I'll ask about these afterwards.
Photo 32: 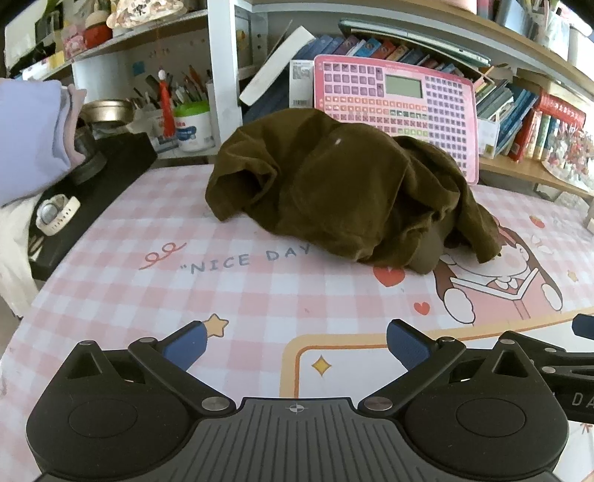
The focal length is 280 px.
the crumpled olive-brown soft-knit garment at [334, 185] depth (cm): 26.7
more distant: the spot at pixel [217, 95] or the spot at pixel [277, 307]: spot at pixel [217, 95]
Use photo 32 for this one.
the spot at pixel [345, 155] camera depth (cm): 26.6
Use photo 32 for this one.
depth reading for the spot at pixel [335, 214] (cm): 26.6
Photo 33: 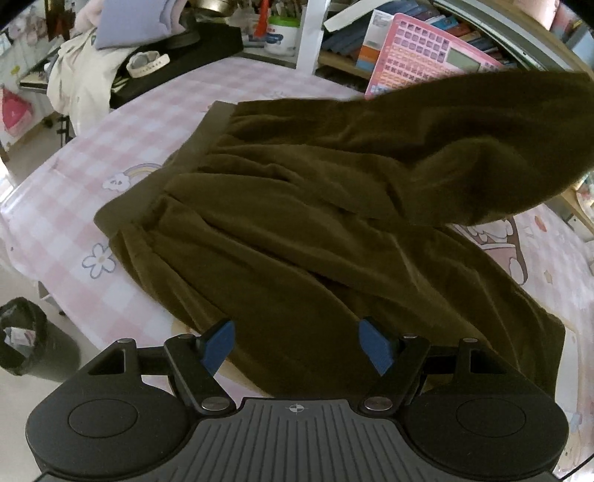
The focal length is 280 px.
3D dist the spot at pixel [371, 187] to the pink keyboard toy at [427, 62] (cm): 37.0
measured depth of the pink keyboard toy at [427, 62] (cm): 38.7
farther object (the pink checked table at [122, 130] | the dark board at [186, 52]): dark board
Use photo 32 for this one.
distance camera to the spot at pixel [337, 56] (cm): 37.4
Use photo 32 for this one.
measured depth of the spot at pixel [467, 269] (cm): 27.7
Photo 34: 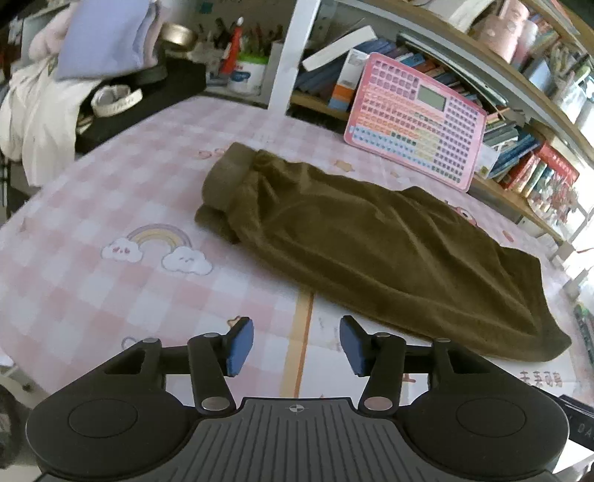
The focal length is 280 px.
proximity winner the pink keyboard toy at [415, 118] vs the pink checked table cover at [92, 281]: pink checked table cover
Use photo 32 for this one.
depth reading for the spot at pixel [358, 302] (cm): 24.8
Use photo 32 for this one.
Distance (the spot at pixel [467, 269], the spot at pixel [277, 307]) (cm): 21.8
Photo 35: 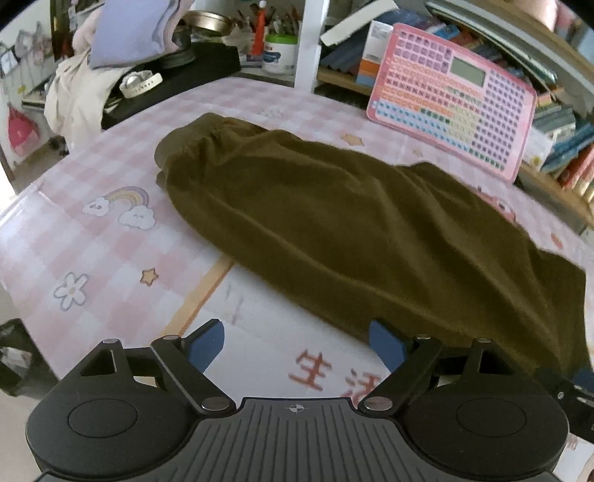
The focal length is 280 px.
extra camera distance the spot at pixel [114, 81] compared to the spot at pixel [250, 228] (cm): 16.8
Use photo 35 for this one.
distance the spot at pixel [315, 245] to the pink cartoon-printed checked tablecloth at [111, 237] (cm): 18.7
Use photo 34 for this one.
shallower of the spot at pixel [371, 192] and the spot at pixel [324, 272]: spot at pixel [324, 272]
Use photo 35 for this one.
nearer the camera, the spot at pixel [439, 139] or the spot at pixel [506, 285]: spot at pixel [506, 285]
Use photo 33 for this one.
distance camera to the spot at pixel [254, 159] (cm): 26.7
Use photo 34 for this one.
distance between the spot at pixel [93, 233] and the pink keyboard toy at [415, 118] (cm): 58.1
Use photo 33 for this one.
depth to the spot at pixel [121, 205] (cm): 21.1
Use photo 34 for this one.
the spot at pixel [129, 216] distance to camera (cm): 24.0
